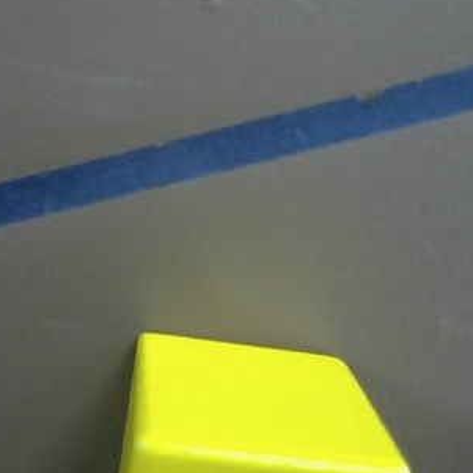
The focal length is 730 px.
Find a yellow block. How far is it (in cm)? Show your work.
Location: (241, 431)
Opposite edges: (128, 425), (382, 425)
Size in pixels = 382 - 128 = 254 px
Actual size ~ 5.0 cm
Distance = focal length * actual size / size in pixels = 730 * 5.0 / 254 = 14.4 cm
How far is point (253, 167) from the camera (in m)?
0.167
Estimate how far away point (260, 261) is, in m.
0.171
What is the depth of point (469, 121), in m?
0.166
